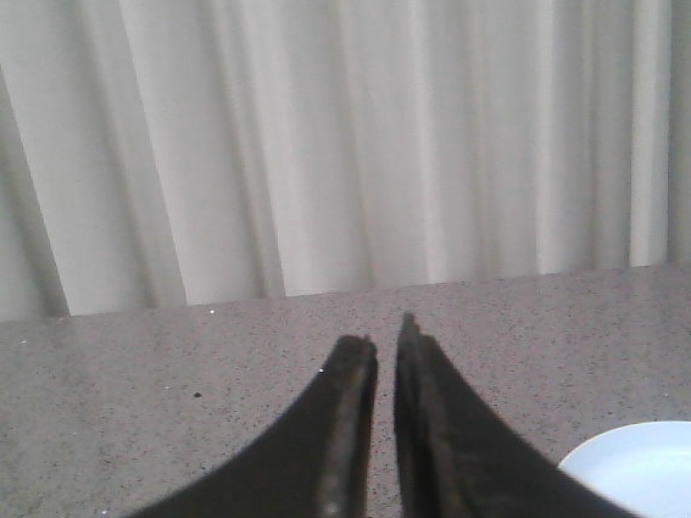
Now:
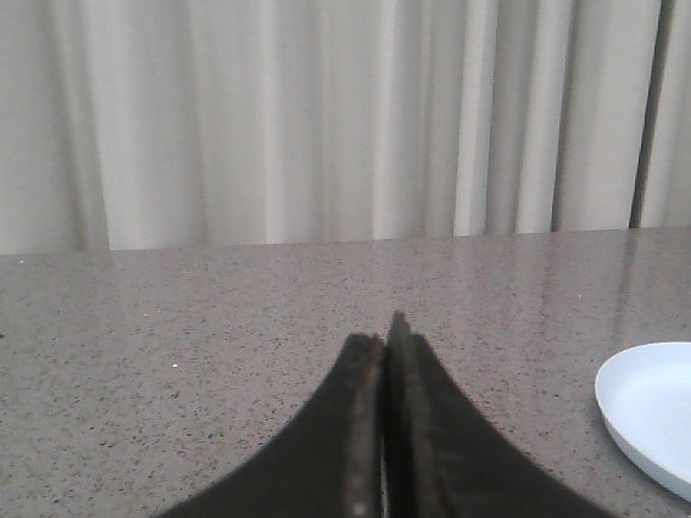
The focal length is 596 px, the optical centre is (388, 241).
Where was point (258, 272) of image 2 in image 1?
[423, 318]
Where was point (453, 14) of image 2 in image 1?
[619, 26]
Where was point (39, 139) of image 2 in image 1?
[220, 199]
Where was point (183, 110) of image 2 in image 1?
[343, 159]
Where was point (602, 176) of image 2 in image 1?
out of view
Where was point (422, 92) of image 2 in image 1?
[586, 113]
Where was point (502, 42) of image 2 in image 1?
[678, 48]
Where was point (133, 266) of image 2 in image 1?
[306, 314]
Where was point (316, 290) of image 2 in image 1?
[483, 340]
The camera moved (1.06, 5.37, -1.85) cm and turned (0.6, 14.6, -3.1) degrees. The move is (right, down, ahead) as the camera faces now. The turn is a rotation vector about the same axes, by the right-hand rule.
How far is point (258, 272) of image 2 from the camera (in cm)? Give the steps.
In image 1: (423, 318)
Lens distortion: small
Corrected for the turn = (423, 318) rotated by (-0.6, -14.6, 3.1) degrees = (265, 324)
Parallax in y = 324 - 272 = 52 px
Pixels from centre = 324 - 241 = 83 px
Depth = (focal length · move down - pixels from centre · move ahead) / parallax = (596 · 5.37 - 83 · (-1.85)) / 52 = (3200.52 - (-153.55)) / 52 = 3354.07 / 52 = 64.5 cm
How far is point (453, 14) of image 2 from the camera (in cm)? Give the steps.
In image 1: (619, 26)
Lens distortion: small
Corrected for the turn = (619, 26) rotated by (-0.6, -14.6, 3.1) degrees = (466, 54)
Parallax in y = 54 - 14 = 40 px
Pixels from centre = 54 - 241 = -187 px
Depth = (focal length · move down - pixels from centre · move ahead) / parallax = (596 · 5.37 - (-187) · (-1.85)) / 40 = (3200.52 - 345.95) / 40 = 2854.57 / 40 = 71.4 cm
